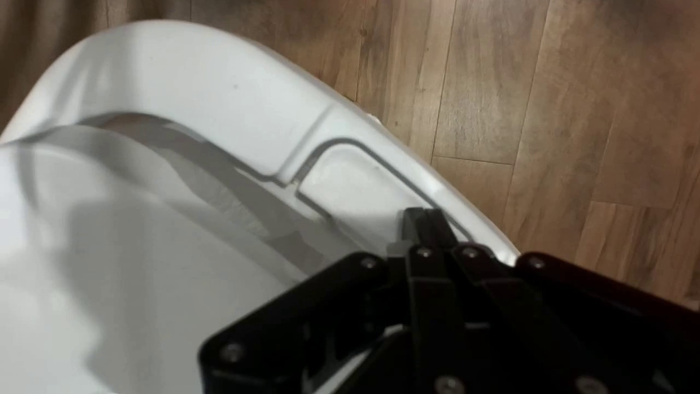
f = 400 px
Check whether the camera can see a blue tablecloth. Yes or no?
no
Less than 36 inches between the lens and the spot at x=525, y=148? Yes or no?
yes
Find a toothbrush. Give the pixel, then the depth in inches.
The camera can't see the toothbrush from here.
